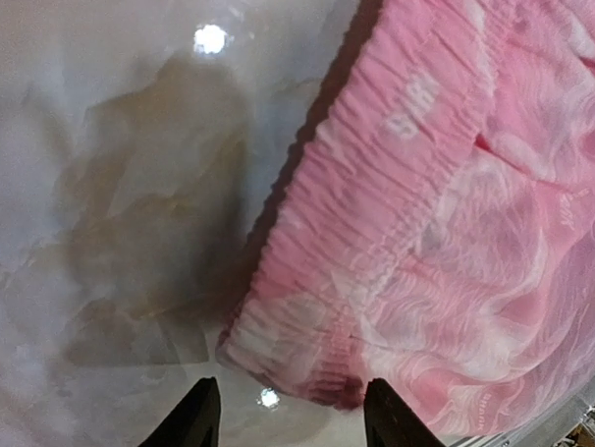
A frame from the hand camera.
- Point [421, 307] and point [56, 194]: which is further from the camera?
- Point [421, 307]
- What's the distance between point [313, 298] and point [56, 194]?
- 7.3 cm
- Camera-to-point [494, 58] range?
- 7.3 cm
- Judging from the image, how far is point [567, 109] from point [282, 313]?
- 11.4 cm
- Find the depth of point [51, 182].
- 6.9 cm
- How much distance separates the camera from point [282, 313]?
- 8.1 cm
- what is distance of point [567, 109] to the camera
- 8.4 cm
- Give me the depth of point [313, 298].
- 8.3 cm
